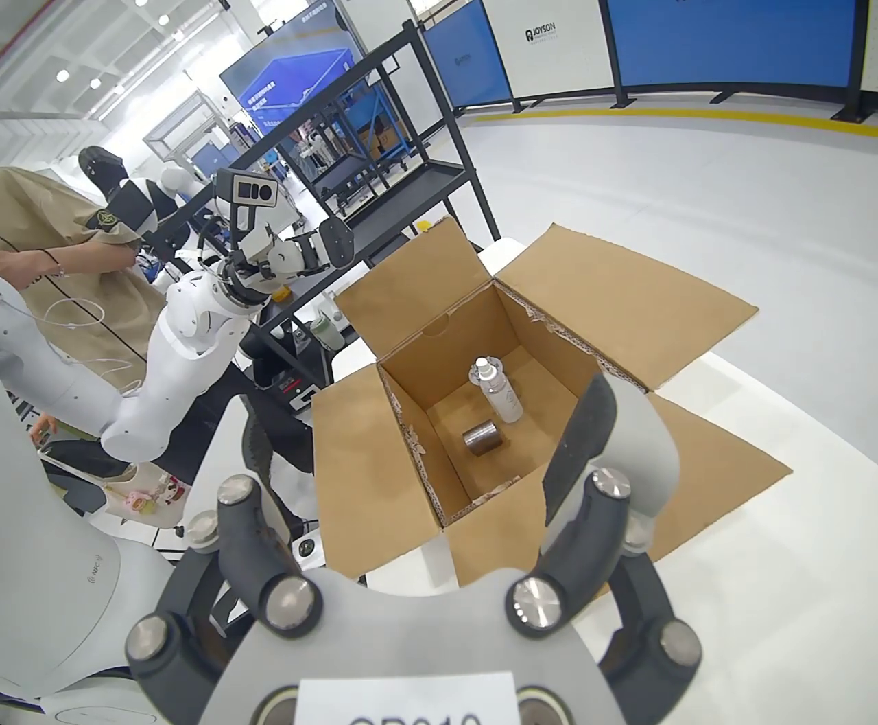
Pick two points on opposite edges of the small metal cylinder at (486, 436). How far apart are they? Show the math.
Actual size ≈ 5.5 cm
Edges: (466, 447), (499, 430)
Apparent size = √((499 - 466)² + (447 - 430)²) = 37 px
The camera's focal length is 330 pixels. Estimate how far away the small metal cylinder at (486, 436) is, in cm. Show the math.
Distance = focal length × actual size / apparent size = 330 × 5.5 / 37 = 49.1 cm
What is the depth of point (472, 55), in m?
3.105
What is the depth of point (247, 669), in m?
0.050
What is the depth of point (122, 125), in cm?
374.4
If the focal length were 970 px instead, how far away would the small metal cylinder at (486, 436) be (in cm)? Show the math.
Distance = focal length × actual size / apparent size = 970 × 5.5 / 37 = 144.2 cm
